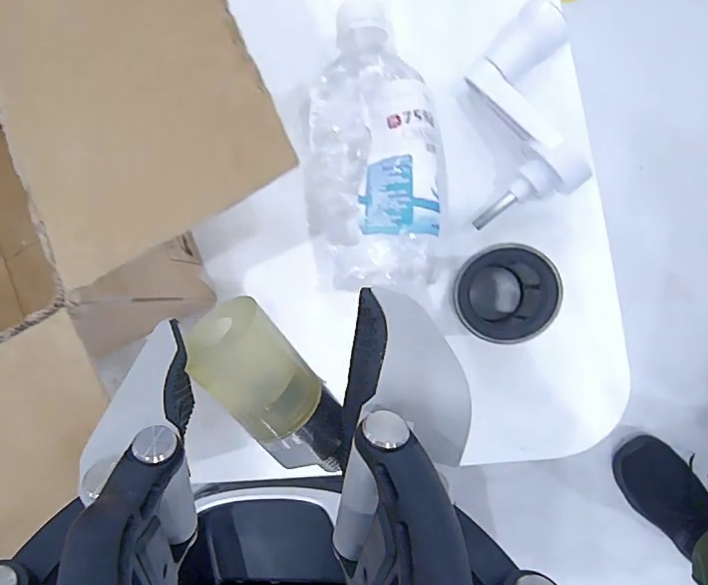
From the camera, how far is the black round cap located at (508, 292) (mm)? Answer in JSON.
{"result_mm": 257}
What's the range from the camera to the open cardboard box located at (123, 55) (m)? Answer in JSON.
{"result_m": 0.193}
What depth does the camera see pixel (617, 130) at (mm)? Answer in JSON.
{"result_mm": 882}
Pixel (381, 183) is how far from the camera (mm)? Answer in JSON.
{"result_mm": 289}
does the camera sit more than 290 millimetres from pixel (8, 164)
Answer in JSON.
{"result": true}
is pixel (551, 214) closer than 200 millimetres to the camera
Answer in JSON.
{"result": false}
